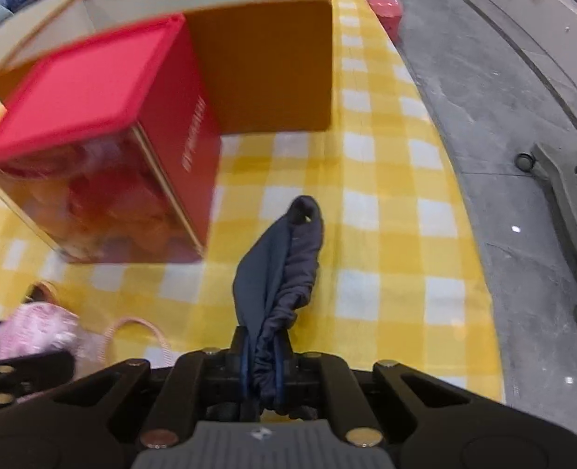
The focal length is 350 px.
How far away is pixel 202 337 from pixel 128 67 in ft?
0.523

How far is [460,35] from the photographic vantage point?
1.163 meters

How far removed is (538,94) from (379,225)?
1234 millimetres

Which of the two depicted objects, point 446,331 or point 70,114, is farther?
point 446,331

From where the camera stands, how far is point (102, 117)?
0.134 meters

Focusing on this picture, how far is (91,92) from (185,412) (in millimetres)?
160

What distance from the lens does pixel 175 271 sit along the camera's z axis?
0.716 ft

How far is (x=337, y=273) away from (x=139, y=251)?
0.127m

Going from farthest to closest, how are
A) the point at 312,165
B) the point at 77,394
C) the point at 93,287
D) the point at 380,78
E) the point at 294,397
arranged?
the point at 380,78 > the point at 312,165 > the point at 93,287 > the point at 294,397 > the point at 77,394

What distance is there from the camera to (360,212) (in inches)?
9.22

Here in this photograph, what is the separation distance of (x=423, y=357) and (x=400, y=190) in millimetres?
119

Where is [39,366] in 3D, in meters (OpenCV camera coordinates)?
(-0.105, 0.055, 0.112)

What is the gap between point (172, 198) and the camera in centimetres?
17.6

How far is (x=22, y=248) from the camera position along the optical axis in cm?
23.6

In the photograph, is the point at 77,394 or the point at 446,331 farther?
the point at 446,331

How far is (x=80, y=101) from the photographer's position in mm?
145

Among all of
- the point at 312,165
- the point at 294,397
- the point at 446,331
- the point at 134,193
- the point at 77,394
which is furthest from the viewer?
the point at 312,165

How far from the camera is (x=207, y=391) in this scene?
0.093 meters

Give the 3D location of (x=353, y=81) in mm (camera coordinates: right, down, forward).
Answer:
(65, -150, 316)

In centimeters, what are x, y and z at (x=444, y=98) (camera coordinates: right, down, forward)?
(47.2, -41.1, 92.0)

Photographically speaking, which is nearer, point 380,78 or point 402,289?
point 402,289

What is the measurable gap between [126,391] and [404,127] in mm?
281

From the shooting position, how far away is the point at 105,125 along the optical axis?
0.129 metres
